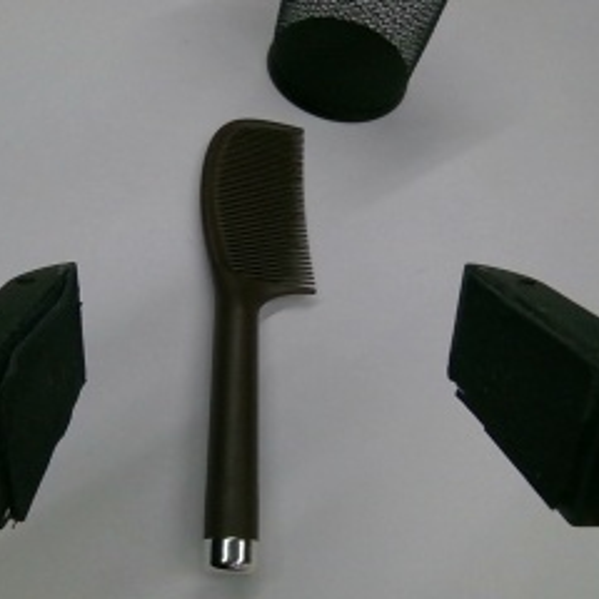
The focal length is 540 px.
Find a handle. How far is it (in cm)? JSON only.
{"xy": [233, 413], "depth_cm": 20.0}
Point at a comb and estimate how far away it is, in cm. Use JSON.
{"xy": [250, 173], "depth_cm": 26.9}
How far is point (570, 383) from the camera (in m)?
0.076
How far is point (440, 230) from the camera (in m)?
0.272
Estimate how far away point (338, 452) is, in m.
0.214
